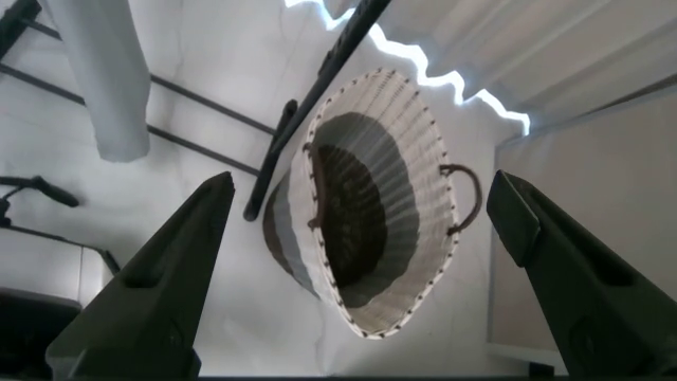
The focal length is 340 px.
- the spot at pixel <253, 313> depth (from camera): 92.2 cm
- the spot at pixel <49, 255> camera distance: 76.5 cm
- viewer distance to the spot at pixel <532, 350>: 108.4 cm
